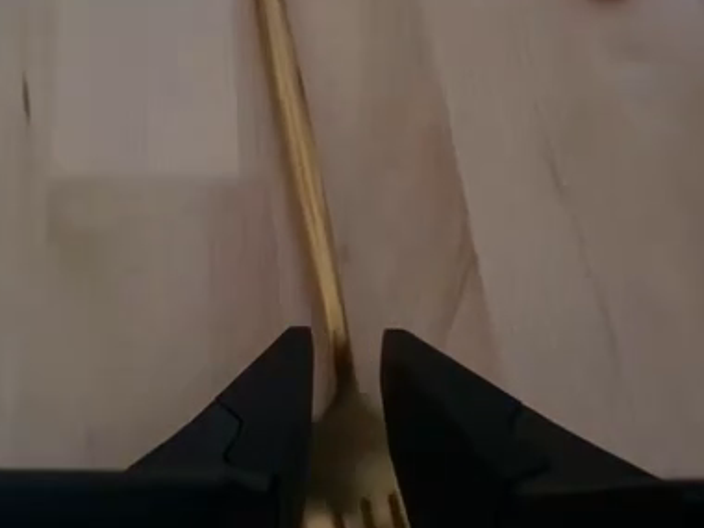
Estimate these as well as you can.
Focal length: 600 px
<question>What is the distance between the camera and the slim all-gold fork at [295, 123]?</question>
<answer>about 13.9 centimetres</answer>
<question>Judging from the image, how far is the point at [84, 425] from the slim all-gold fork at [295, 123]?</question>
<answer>about 7.9 centimetres</answer>
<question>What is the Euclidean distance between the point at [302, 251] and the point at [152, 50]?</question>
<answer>about 5.9 centimetres</answer>
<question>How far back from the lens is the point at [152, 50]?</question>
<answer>about 13.6 centimetres</answer>
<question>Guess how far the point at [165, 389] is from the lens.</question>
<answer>about 11.2 centimetres</answer>
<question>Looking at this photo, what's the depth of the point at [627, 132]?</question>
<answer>about 16.4 centimetres</answer>
